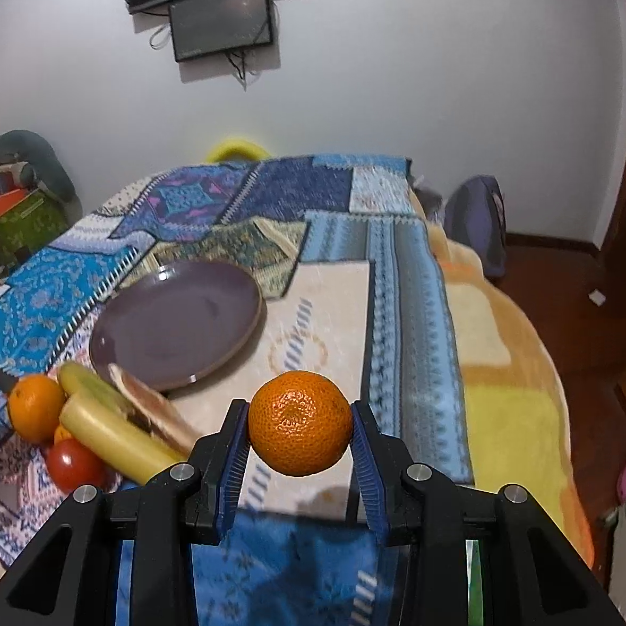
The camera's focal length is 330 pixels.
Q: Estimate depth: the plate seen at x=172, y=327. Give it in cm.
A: About 33.1 centimeters.
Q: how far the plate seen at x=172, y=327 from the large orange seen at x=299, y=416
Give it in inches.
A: About 10.4 inches.
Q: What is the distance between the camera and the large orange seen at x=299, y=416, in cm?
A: About 10.4 centimeters.
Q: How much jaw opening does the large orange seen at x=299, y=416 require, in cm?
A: About 3.6 centimeters.
